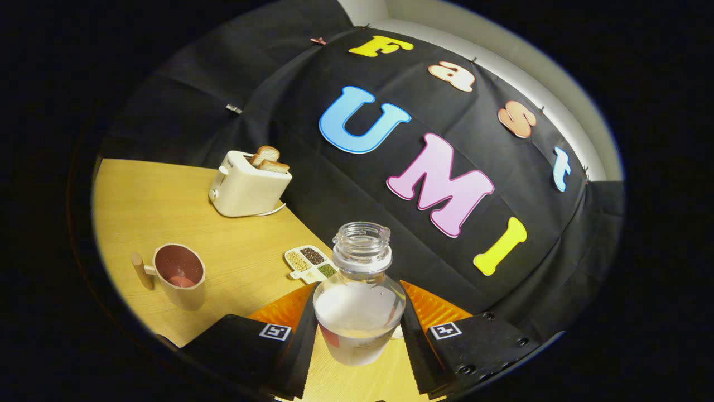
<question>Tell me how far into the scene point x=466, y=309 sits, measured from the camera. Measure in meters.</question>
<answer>Roughly 0.591 meters from the viewpoint.</answer>
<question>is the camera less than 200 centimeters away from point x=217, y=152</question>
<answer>yes</answer>
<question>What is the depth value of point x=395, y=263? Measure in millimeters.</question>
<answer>Roughly 654 millimeters from the viewpoint.</answer>
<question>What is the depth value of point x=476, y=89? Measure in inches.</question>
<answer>Maybe 20.9 inches.</answer>
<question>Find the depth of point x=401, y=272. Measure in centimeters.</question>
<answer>That's 65.0 centimeters.</answer>
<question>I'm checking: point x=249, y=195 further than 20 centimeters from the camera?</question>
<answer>yes</answer>
